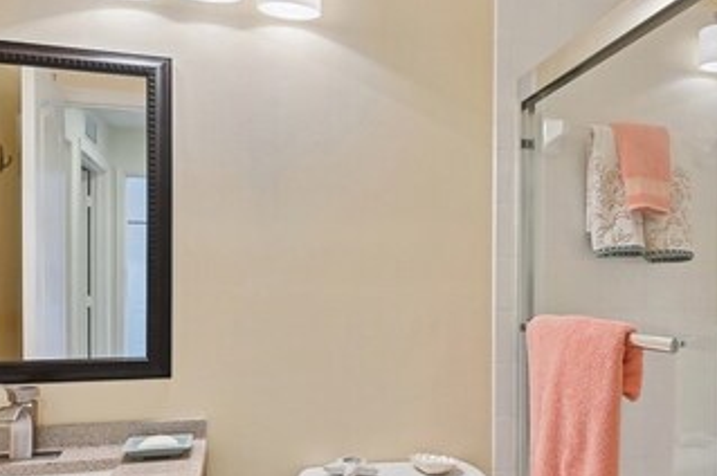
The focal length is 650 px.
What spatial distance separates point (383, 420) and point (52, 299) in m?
0.91

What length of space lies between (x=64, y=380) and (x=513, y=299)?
4.04ft

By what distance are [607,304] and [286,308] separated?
2.74ft

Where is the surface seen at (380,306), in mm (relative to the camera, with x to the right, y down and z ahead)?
(66, 198, 1808)

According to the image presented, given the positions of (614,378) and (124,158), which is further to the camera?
(124,158)

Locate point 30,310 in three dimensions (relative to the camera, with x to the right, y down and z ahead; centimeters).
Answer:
(-80, 19, 164)

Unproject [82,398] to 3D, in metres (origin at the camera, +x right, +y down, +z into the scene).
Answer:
(-0.68, 0.41, 1.63)

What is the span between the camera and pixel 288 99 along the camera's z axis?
179 centimetres

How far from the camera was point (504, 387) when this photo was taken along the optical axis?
1.87 m

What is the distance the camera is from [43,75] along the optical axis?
5.53 feet

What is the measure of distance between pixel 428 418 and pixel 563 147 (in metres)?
0.85

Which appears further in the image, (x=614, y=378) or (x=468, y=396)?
(x=468, y=396)

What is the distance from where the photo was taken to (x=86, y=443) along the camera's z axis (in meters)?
1.61

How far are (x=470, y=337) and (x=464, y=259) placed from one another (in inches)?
9.1

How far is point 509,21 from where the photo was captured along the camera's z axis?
1966mm

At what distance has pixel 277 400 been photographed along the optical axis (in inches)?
67.7

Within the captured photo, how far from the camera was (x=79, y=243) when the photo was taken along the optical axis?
167 cm

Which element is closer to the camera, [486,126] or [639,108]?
[639,108]

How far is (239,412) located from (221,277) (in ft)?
1.17

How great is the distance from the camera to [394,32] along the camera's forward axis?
6.17 ft

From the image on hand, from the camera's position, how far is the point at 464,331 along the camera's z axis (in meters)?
1.86
